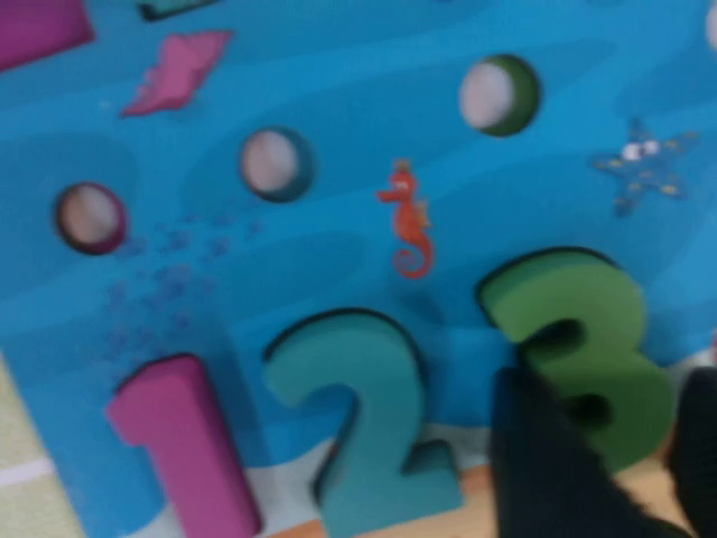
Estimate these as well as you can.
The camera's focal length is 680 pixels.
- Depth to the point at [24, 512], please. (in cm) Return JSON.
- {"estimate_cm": 14.0}
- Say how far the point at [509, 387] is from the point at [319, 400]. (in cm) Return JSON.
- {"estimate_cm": 3.1}
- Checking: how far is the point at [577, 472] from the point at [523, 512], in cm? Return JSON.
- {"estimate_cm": 1.3}
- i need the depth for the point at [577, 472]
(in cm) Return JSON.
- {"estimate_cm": 7.8}
